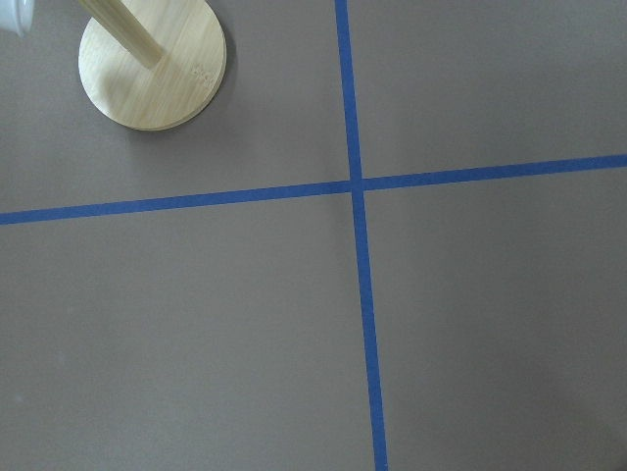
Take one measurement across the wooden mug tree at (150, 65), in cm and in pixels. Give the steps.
True size: about 12.7 cm
Endpoints: (79, 65), (224, 65)
Size in pixels = 224 - 79 = 145 px
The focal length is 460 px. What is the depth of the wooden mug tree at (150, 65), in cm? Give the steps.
Distance = focal length * true size / size in pixels = 460 * 12.7 / 145 = 40.3 cm
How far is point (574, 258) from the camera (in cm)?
36.0
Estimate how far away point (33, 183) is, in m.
0.402
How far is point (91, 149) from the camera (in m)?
0.399
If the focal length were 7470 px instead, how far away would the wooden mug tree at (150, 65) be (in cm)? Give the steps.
Distance = focal length * true size / size in pixels = 7470 * 12.7 / 145 = 654.3 cm
